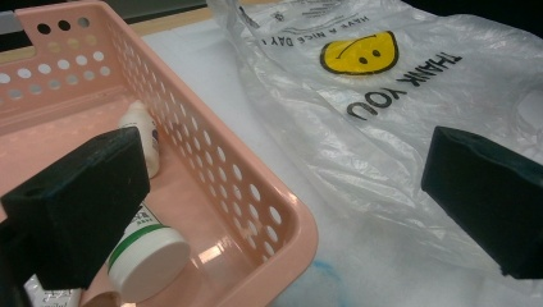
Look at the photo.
**Which of point (406, 55) or point (259, 279) is the shorter distance from the camera?**
point (259, 279)

**Is point (395, 292) further away from the camera than point (333, 21)? True or false?**
false

**How far is point (211, 204) from me, looking through this camera, in cm?**
approximately 19.9 cm

**Could you estimate how far point (306, 287) is from the camera, in cm?**
approximately 16.7 cm

**Tell me the distance between point (333, 21) and point (406, 55). [cm]**
approximately 12.8 cm

**Estimate the distance from the camera to point (140, 284). [cm]**
approximately 14.2 cm

